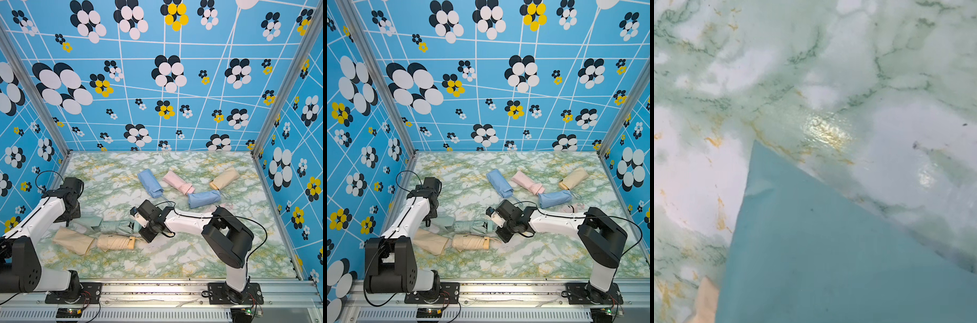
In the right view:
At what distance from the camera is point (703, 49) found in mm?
185

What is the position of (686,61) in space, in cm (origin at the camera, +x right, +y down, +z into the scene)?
(-7.1, -5.3, 18.7)

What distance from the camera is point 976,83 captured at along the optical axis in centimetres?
16.8

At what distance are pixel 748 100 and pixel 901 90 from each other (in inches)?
2.75

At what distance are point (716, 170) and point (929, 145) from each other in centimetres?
10.0

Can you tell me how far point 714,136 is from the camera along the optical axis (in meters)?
0.18

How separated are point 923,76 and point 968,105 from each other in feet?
0.07

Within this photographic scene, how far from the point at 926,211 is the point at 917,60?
2.38 inches

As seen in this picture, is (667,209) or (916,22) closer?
(916,22)

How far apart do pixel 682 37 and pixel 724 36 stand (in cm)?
2.5

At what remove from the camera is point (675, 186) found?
0.19 m

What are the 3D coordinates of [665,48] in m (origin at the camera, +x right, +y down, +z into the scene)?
(-0.084, -0.061, 0.189)

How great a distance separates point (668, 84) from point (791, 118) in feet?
0.24

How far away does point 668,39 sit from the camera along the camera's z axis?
0.19 m

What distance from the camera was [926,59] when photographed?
170 mm

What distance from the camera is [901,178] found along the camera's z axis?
0.565 feet

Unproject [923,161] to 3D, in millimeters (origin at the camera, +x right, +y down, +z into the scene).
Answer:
(43, 1, 171)

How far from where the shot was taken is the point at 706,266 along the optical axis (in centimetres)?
18.8

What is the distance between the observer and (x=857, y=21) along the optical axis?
0.569 feet
